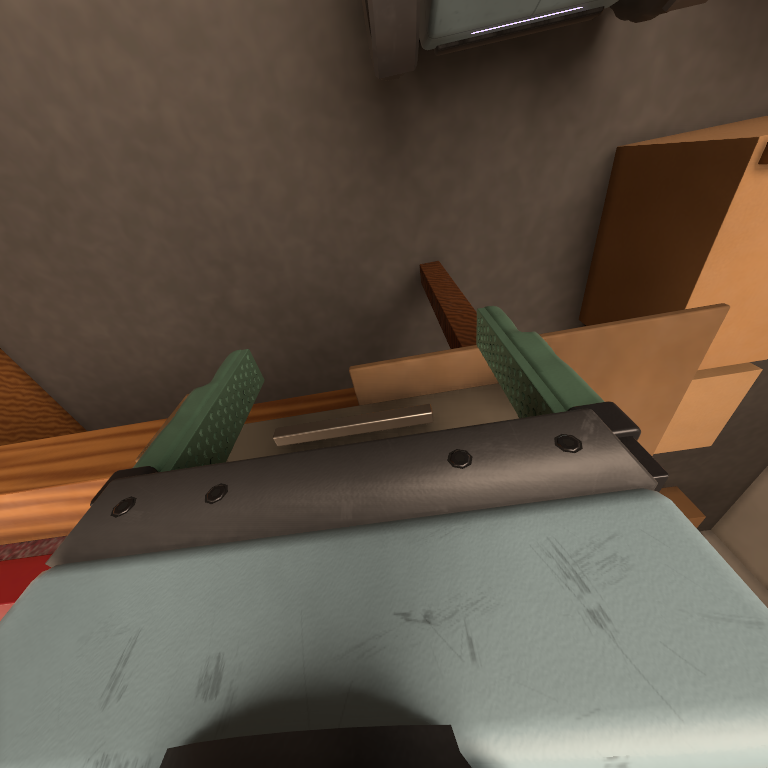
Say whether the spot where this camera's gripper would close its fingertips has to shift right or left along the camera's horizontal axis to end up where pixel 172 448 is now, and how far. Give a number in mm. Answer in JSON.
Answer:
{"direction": "left", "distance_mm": 57}

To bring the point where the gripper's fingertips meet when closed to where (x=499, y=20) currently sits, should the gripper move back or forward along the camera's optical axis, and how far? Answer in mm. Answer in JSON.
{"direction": "forward", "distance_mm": 344}

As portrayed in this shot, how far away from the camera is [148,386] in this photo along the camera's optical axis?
113.8 centimetres

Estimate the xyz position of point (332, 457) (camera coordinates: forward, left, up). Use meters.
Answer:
(0.066, 0.011, -0.016)

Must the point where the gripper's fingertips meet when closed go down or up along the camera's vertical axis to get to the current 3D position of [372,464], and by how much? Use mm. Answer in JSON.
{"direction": "down", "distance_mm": 35}

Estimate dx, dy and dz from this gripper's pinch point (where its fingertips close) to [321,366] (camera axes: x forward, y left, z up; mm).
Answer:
(968, 220, 46)

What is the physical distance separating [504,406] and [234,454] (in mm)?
234

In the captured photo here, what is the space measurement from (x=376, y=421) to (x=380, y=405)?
0.149 feet

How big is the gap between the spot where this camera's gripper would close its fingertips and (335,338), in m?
0.928

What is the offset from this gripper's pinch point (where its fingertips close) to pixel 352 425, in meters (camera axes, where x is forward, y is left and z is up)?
(0.088, 0.015, -0.051)

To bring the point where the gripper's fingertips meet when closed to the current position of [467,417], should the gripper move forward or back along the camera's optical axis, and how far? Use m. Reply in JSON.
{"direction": "forward", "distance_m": 0.100}

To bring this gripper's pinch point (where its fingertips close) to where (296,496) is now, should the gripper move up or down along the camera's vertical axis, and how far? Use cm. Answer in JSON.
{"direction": "down", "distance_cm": 4.1}

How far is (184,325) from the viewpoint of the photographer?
39.51 inches

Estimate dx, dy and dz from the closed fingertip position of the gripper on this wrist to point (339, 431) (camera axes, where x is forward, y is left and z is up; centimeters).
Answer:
(9.1, 2.6, -5.7)

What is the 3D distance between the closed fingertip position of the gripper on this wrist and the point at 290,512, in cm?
10.4

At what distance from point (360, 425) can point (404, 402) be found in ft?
0.188

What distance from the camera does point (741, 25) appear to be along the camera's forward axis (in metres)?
0.658

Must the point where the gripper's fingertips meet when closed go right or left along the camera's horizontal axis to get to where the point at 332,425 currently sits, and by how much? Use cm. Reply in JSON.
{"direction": "left", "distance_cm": 3.1}

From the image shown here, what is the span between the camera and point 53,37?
626mm

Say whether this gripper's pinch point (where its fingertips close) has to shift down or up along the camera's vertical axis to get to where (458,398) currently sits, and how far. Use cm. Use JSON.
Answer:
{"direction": "down", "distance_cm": 3.2}
